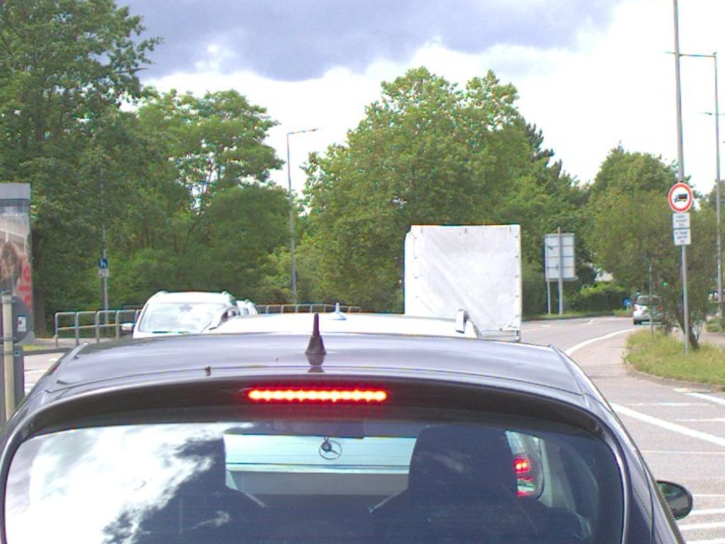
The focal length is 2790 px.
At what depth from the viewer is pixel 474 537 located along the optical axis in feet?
17.8

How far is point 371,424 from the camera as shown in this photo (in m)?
5.22

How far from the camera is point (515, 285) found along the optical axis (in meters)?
55.4

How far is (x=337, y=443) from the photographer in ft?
16.5

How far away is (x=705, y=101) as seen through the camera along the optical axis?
66454 mm

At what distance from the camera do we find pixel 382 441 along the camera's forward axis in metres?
5.24

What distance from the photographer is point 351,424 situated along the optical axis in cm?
523
